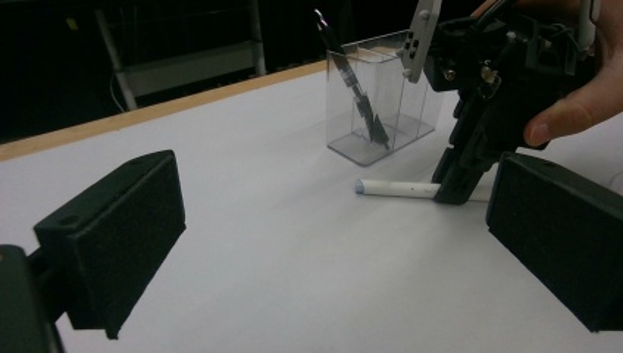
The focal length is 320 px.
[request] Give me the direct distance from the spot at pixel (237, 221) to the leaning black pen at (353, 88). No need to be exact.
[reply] Around 15 centimetres, point to point.
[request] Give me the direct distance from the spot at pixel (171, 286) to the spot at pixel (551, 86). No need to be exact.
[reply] Around 26 centimetres, point to point.
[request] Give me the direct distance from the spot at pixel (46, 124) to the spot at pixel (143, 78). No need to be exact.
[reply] Around 52 centimetres, point to point.
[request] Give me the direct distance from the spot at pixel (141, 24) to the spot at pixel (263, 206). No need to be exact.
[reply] Around 200 centimetres, point to point.
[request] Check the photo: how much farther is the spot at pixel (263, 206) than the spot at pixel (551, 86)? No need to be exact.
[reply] About 10 centimetres.
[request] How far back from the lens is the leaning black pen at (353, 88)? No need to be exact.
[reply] Approximately 28 centimetres.
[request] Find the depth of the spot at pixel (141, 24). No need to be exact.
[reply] Estimated at 180 centimetres.
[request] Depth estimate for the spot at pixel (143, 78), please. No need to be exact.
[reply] Roughly 162 centimetres.
